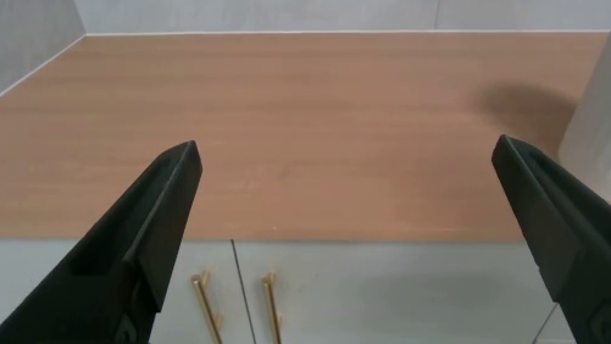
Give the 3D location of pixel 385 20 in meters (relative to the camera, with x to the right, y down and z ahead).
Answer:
(0.174, -0.329, 0.853)

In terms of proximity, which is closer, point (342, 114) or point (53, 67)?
point (342, 114)

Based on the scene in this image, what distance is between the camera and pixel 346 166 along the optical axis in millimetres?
482

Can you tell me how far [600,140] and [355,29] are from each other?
0.581 metres

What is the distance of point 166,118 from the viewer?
59.1cm

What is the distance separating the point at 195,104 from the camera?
62.5 centimetres

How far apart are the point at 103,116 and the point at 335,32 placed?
1.670 feet

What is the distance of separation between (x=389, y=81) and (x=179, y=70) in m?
0.378

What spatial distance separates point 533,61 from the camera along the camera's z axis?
72.2 cm

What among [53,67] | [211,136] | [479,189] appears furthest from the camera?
[53,67]

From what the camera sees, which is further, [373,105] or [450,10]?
[450,10]

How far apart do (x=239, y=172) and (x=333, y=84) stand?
26.3 centimetres

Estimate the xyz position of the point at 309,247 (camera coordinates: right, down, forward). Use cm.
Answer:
(0.4, 8.0, 42.5)

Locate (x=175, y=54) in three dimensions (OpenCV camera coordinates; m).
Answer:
(-0.258, -0.233, 0.793)

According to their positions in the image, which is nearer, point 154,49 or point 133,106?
point 133,106

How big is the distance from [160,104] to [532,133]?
1.791ft

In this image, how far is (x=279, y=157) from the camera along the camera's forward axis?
50.1cm

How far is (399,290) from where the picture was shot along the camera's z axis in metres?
0.478

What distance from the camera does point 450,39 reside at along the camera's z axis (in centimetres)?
82.2

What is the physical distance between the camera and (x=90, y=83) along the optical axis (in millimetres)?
700

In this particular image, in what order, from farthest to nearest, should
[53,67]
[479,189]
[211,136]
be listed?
[53,67] → [211,136] → [479,189]

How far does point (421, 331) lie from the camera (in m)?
0.546

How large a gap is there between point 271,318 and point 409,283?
173 millimetres
